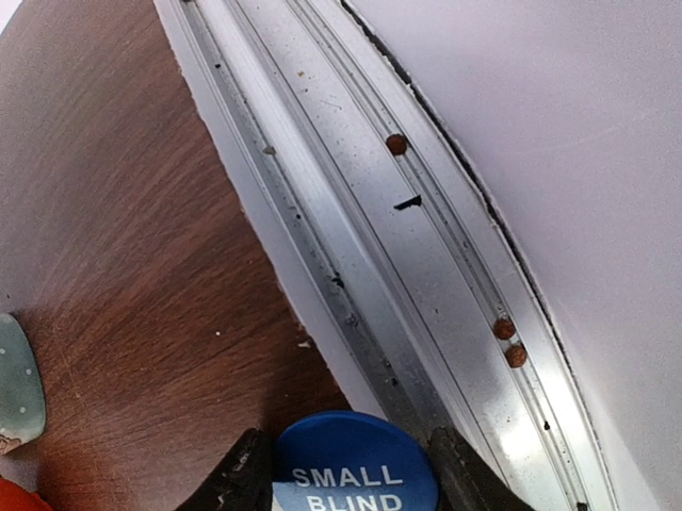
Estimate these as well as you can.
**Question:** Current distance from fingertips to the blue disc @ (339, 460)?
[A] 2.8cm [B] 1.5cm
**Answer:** [B] 1.5cm

